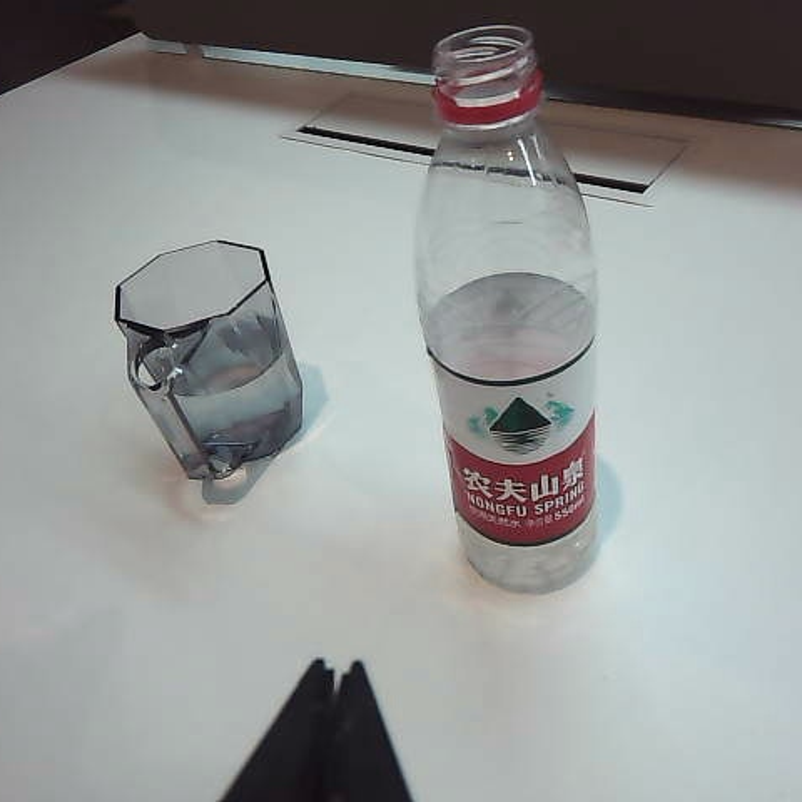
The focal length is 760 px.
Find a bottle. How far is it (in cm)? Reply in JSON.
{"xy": [512, 335], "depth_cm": 24.0}
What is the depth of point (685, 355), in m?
0.448
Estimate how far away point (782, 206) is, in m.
0.551
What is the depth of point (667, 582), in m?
0.338
